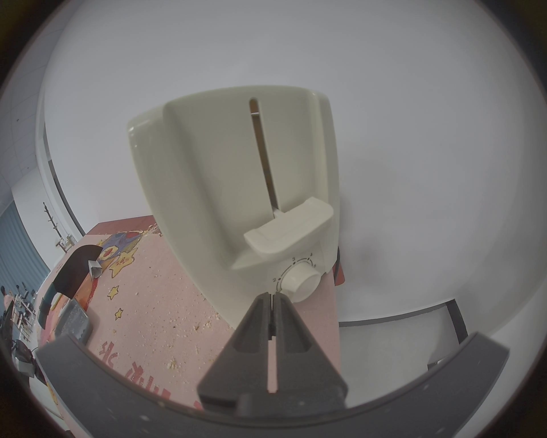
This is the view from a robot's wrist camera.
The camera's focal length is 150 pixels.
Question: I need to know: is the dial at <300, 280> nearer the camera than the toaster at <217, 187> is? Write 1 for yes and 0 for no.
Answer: 0

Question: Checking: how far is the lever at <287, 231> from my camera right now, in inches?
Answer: roughly 2.8 in

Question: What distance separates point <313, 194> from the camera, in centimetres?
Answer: roughly 9.2 cm

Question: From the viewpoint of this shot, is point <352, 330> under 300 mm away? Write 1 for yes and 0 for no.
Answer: 0

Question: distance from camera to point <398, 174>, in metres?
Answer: roughly 0.214 m

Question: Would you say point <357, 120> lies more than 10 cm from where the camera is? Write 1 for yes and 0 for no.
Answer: 1

